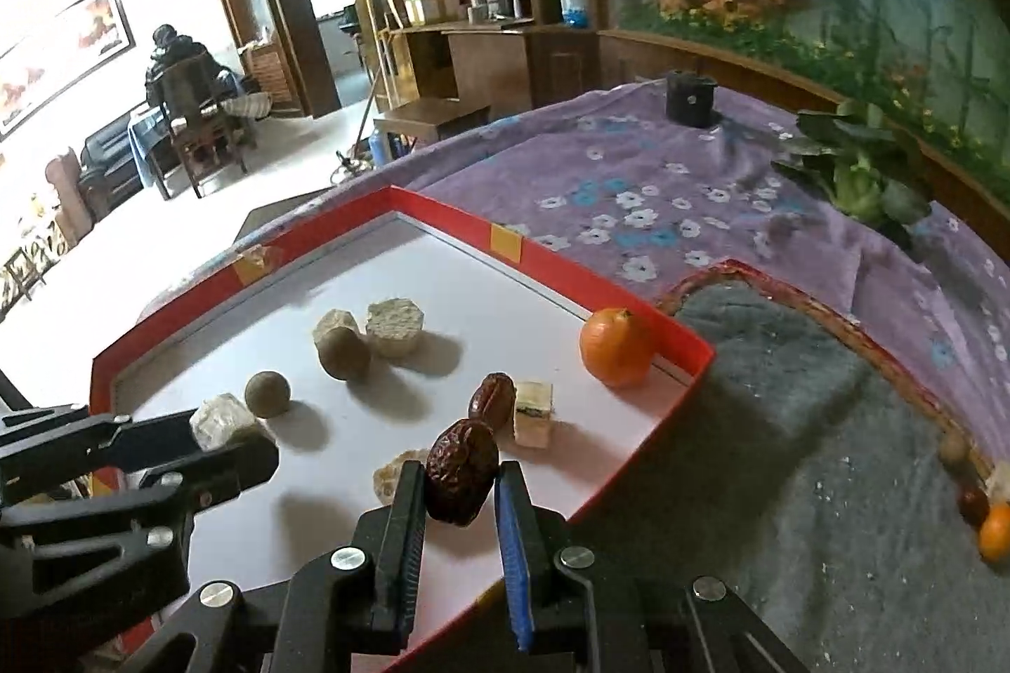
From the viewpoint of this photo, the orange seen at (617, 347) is 16.9 centimetres away.
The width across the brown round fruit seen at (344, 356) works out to 2.3 centimetres.
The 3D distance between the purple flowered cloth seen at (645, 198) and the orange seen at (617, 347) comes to 20.2 centimetres.
